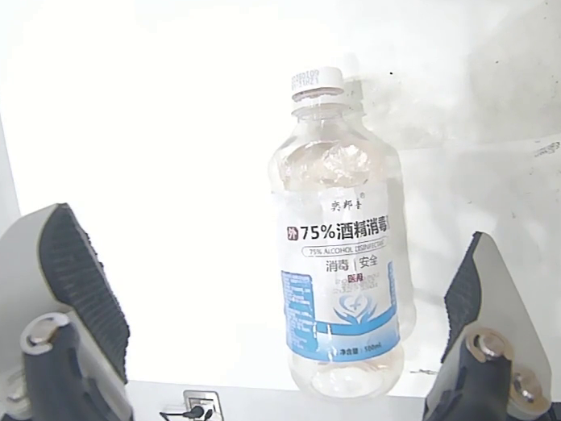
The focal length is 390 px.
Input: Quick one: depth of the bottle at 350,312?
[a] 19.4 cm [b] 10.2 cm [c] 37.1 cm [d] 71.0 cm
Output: [a] 19.4 cm
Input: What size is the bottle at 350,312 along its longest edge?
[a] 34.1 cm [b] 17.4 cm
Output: [b] 17.4 cm
